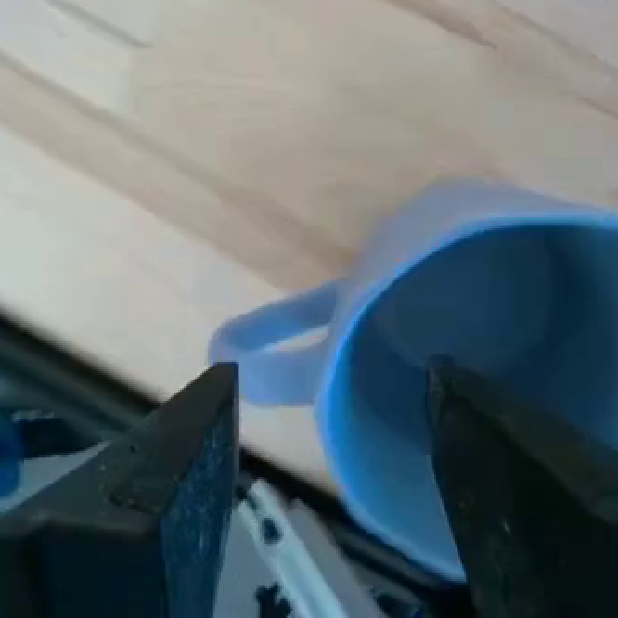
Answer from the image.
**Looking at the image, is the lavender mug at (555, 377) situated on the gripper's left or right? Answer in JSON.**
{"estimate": "right"}

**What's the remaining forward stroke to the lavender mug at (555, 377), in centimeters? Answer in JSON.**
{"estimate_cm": 8.3}

